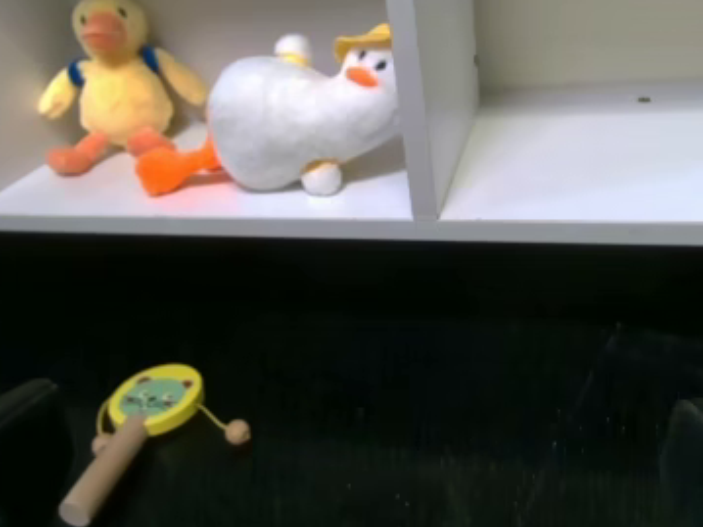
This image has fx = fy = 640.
Prompt: How far ahead along the tool axis is the rattle from the TCP? (Unit: cm)
Response: 17.7 centimeters

Prompt: Across and up/down, how far is the wooden handle at 85,500 from where the TCP is pointing? (Unit: cm)
Response: left: 13.3 centimeters, down: 18.1 centimeters

Prompt: Teleop here — fingers closer to the white goose plush at 296,120 or the yellow duck plush at 114,77?
Response: the white goose plush

Prompt: How big a vertical shift, in the gripper frame, aims the gripper at the rattle? (Unit: cm)
Response: down: 18.5 centimeters

Prompt: How far ahead of your fingertips is the wooden handle at 85,500, counting only the way the gripper faces? (Unit: cm)
Response: 11.4 centimeters

